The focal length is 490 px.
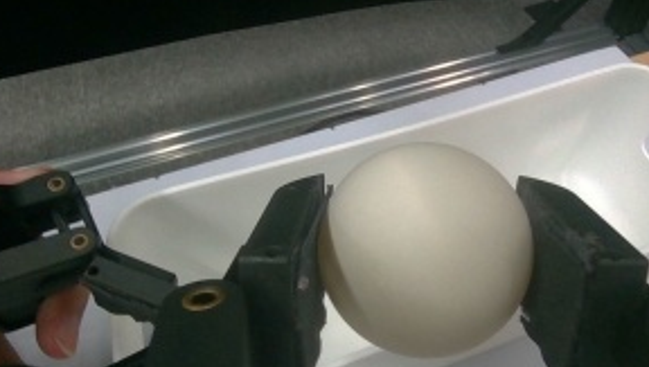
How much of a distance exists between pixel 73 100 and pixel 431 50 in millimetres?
947

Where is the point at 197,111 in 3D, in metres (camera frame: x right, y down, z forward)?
(-0.316, -0.182, 1.273)

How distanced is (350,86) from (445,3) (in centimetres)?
43.5

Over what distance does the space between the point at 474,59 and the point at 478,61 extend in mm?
14

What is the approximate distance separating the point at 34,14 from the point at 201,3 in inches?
13.08

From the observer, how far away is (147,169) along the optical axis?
1202mm

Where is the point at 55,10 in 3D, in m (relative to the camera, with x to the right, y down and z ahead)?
(-0.554, -0.360, 1.073)

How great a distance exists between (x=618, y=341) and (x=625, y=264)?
12 millimetres

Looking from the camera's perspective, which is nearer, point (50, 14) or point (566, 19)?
point (50, 14)

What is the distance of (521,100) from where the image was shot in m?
0.238

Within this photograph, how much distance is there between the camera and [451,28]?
1370 millimetres

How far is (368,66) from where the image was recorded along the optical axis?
1.319 m

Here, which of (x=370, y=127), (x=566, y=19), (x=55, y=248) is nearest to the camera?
(x=55, y=248)

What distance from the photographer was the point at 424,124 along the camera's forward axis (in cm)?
23.1

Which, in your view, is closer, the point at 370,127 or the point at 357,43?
the point at 370,127

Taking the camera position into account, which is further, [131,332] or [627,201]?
[627,201]

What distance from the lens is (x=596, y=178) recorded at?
0.296 meters

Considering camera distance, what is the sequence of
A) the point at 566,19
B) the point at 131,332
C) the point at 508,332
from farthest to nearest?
the point at 566,19 > the point at 508,332 > the point at 131,332

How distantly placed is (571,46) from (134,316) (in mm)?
1438

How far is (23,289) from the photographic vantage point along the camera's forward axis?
15.1cm

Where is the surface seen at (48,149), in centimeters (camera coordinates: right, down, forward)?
(-65.5, -8.0, 123.6)

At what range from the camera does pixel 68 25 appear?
1.111 meters

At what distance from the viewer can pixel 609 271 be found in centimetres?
6.6
